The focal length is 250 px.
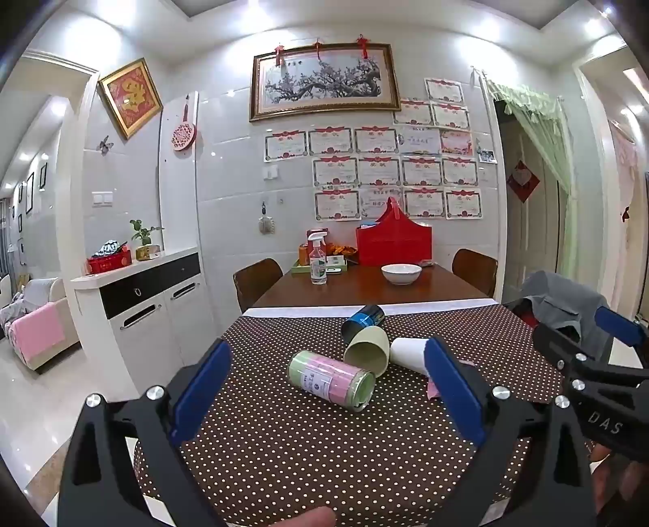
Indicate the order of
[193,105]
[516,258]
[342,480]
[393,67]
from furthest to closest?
[516,258] → [193,105] → [393,67] → [342,480]

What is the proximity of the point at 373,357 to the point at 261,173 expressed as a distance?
4.569 ft

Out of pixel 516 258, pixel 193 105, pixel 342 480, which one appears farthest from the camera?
pixel 516 258

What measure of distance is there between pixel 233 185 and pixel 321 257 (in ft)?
2.944

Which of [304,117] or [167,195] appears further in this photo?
[167,195]

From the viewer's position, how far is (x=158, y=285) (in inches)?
44.42

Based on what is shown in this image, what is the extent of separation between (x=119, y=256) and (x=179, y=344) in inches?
24.86

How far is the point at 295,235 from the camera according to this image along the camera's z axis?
153.3cm

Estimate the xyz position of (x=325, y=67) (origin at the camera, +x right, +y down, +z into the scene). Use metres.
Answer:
(-0.002, -1.353, 1.253)

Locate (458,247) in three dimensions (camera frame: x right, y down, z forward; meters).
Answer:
(0.856, -0.152, 1.457)

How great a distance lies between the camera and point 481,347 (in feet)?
1.496

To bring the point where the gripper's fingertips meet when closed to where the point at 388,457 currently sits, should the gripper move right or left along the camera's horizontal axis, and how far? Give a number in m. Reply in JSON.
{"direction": "right", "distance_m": 0.078}

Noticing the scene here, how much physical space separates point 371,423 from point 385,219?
111.9cm

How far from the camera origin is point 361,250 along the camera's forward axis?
1.351 meters

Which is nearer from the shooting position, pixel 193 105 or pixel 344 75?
pixel 344 75

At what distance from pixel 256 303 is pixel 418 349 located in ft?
2.022

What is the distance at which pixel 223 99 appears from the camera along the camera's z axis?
1.358 metres

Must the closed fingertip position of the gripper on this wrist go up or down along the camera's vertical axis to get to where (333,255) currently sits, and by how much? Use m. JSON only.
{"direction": "up", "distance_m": 0.124}

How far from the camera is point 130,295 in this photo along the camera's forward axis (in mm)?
898

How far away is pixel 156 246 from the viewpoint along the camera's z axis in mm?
1162

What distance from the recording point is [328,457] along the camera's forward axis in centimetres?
25.5

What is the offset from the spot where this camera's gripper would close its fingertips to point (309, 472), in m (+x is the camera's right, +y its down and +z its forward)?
(-0.020, 0.210, 0.099)

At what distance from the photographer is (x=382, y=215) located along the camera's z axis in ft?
4.761

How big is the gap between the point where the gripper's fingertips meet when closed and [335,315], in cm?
59.5

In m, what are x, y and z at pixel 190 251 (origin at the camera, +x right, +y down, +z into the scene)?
(-0.895, -0.131, 1.478)

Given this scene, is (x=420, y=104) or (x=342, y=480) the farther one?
(x=420, y=104)

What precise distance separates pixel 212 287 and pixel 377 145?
145.8cm
